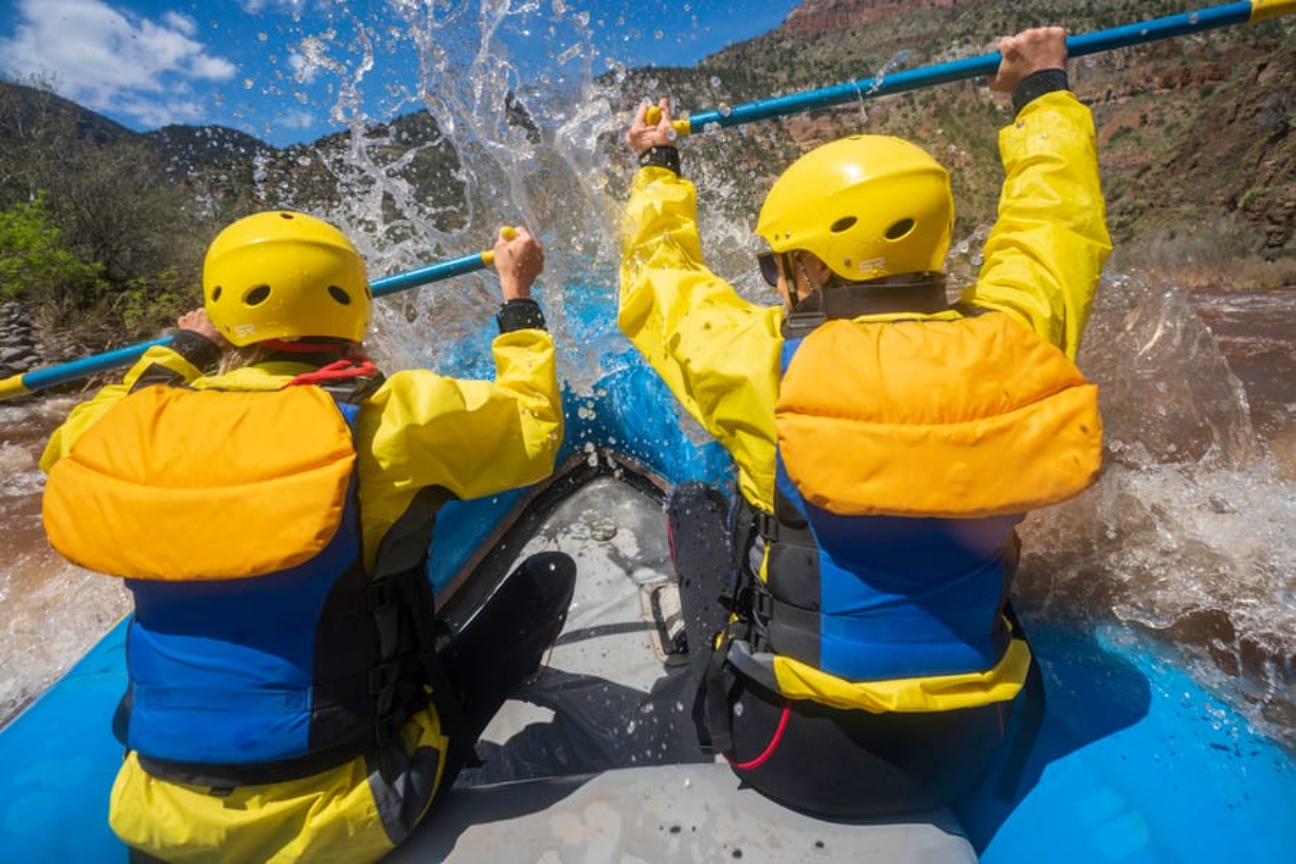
range to the orange and blue life jacket @ [251, 586] - 105cm
the yellow helmet @ [863, 208] depth (from camera) - 113cm
the red cord on vest @ [336, 372] vs pixel [1010, 467] farther - the red cord on vest @ [336, 372]
lens-to-pixel [890, 549] distance - 109cm
